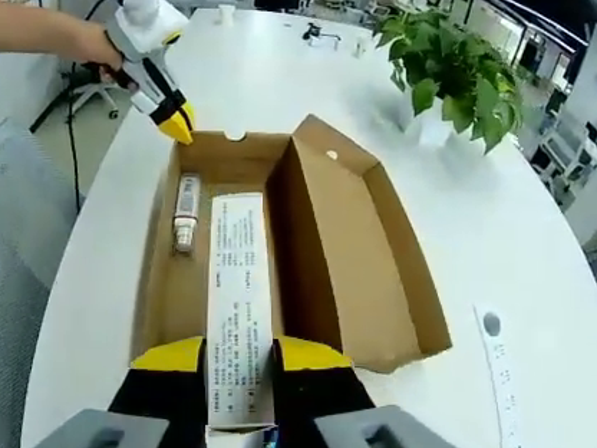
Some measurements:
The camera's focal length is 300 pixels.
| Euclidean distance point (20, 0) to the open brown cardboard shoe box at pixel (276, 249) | 2079 mm. |
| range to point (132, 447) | 45 mm. |
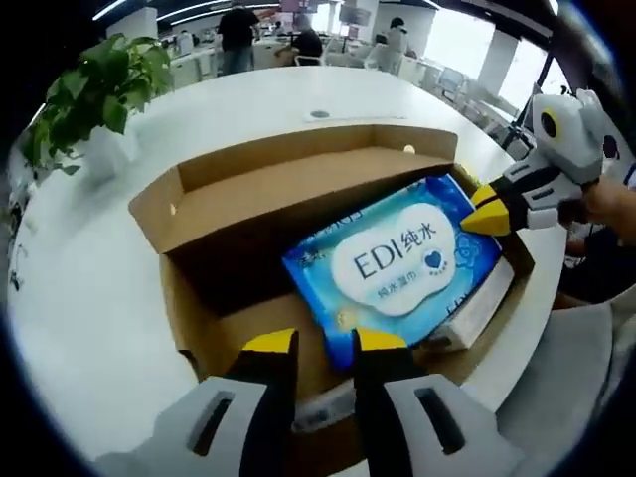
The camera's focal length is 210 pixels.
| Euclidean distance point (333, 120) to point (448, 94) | 4606 mm. |
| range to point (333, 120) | 390 mm. |
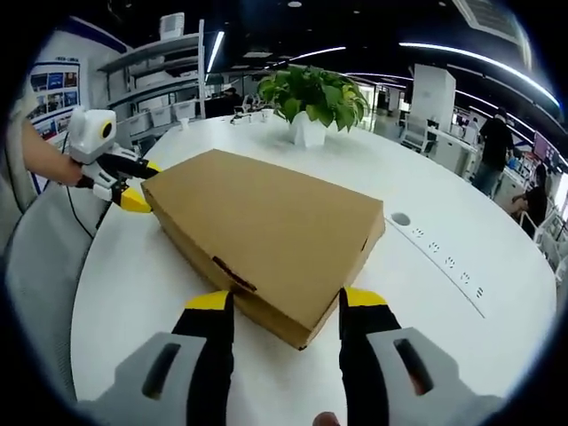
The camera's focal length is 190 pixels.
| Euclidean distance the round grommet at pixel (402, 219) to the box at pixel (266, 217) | 277 mm. |
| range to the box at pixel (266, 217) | 151 mm. |
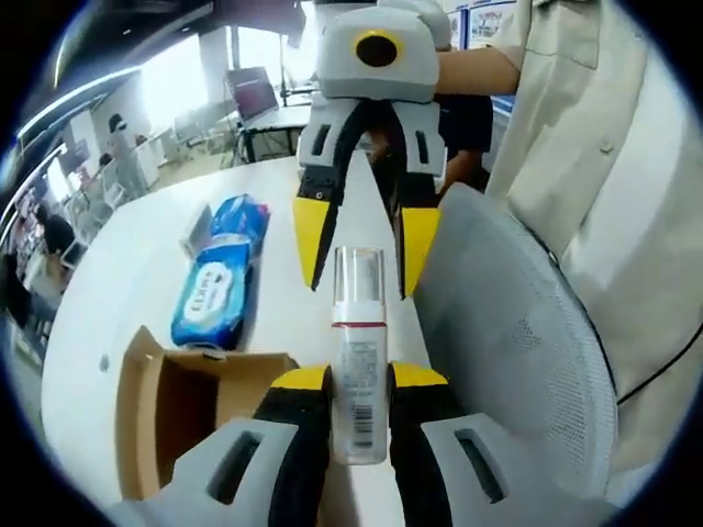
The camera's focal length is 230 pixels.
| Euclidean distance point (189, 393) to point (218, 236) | 270 mm. |
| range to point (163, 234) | 445 mm. |
